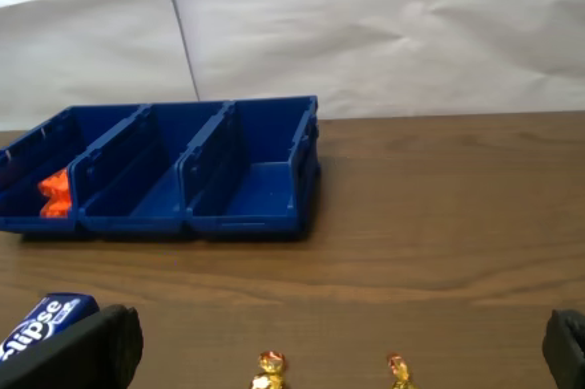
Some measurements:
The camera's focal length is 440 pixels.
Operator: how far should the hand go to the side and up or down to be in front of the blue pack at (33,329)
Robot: 20.9 centimeters left, then 15.0 centimeters down
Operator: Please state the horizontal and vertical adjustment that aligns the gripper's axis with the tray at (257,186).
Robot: 10.1 centimeters left, then 15.2 centimeters down
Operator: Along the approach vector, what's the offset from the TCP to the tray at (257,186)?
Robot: 32.2 centimeters
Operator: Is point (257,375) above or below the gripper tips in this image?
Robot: below
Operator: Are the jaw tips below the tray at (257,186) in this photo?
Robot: yes
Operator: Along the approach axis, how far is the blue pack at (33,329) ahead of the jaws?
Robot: 12.5 centimeters
